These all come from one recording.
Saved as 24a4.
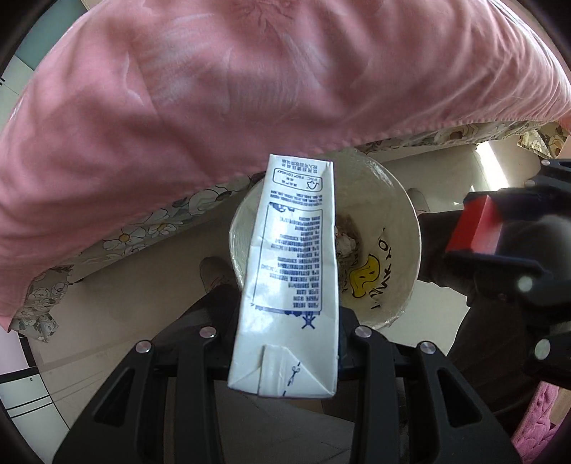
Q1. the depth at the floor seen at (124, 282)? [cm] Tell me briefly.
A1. 58.2cm from the camera.

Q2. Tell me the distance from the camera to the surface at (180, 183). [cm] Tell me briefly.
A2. The depth is 14.6cm.

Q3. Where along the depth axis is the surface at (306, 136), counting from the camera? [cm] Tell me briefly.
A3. 14.8cm, roughly.

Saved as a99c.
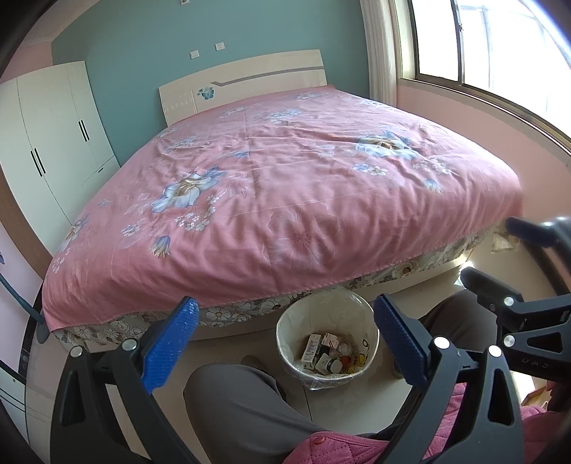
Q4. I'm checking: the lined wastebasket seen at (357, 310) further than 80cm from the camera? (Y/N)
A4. N.

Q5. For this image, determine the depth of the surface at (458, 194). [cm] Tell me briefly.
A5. 41.2cm, roughly.

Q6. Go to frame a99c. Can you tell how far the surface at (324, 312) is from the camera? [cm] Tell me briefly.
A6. Looks like 62.2cm.

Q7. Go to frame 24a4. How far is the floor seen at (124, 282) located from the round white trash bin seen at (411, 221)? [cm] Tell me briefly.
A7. Roughly 80.5cm in a straight line.

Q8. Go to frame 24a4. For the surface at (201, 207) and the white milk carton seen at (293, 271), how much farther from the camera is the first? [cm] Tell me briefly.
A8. The surface at (201, 207) is 17.7cm farther back.

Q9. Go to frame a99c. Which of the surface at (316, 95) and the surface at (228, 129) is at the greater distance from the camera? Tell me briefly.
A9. The surface at (316, 95) is further away.

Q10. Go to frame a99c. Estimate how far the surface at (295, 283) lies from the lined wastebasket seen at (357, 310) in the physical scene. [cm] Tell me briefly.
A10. Roughly 22.2cm in a straight line.

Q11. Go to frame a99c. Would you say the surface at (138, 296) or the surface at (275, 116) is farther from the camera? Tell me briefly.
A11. I'd go with the surface at (275, 116).

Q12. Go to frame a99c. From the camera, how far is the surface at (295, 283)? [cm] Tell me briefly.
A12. Around 44.3cm.

